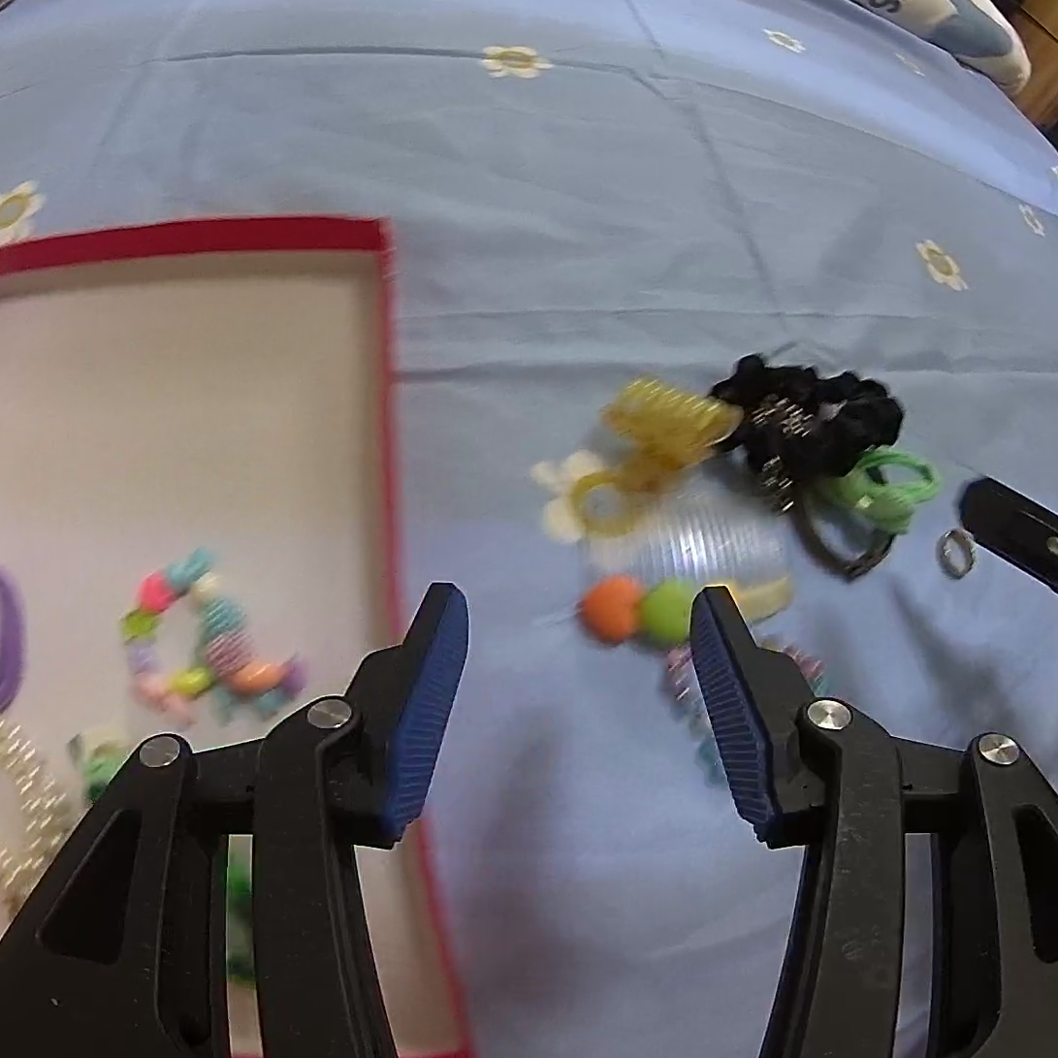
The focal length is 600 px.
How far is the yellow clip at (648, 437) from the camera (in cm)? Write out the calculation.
True size ≈ 5.9 cm
Endpoints: (574, 509), (695, 394)
Size in pixels = √((695 - 574)² + (509 - 394)²) = 167 px
Depth = focal length × true size / size in pixels = 600 × 5.9 / 167 = 21.2 cm
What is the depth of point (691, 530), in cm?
21.7
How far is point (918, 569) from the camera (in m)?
0.238
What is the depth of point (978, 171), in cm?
51.4
